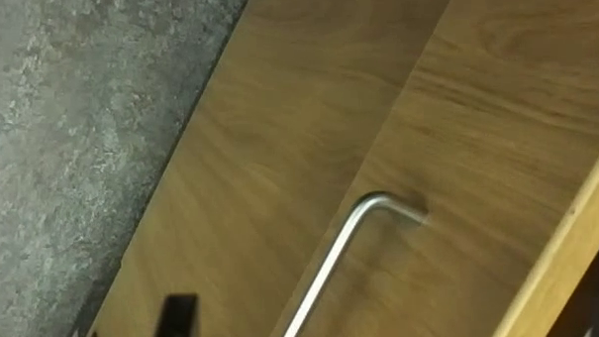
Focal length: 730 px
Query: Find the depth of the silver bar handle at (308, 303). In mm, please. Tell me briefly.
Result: 325 mm, roughly.
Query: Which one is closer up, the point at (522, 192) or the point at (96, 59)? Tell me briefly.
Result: The point at (522, 192) sits closer.
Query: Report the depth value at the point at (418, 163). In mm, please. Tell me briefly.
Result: Approximately 337 mm.
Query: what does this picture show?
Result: it's a tilted close-up of wood-grained panels with a shiny metal handle, next to a mottled grey surface.
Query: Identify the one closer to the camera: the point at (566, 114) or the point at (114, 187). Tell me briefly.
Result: That would be the point at (566, 114).
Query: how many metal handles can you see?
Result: there's just one.
